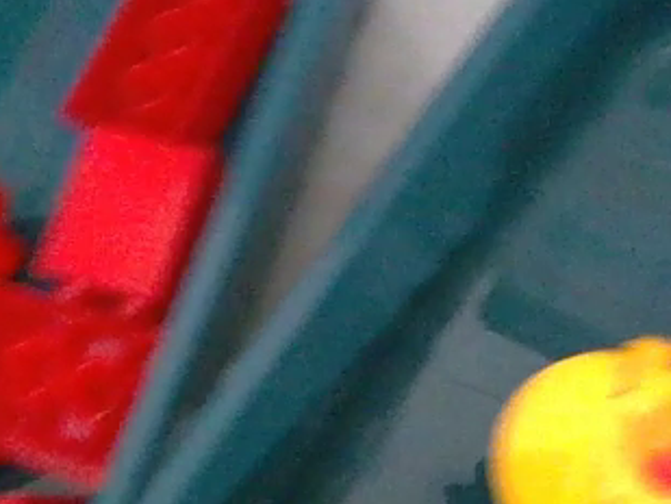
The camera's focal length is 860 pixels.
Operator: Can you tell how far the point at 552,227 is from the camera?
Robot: 21.5 cm
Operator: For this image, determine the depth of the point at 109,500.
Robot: 15.0 cm
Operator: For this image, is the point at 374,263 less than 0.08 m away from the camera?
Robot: no
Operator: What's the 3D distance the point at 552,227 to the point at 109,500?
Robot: 12.6 cm
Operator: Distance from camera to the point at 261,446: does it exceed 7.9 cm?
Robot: yes
